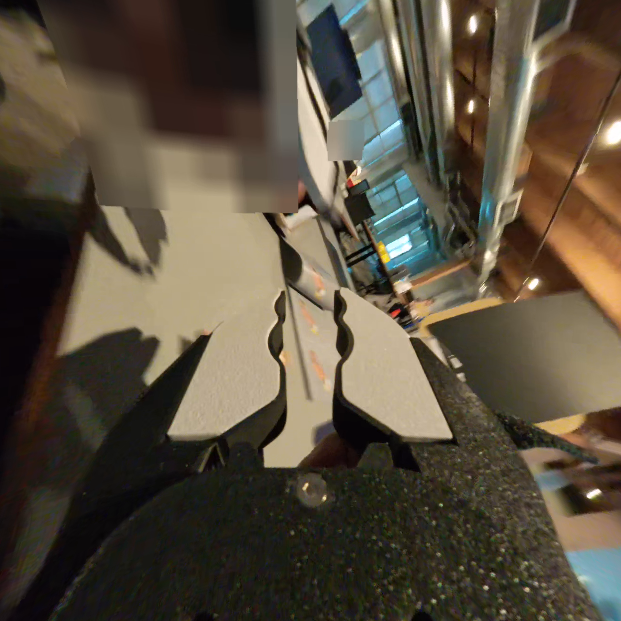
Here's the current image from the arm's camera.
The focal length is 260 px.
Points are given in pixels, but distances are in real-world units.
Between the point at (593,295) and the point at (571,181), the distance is 1.72 meters.
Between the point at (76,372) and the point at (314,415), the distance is 0.25 meters.
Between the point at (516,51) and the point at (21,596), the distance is 3.73 meters.
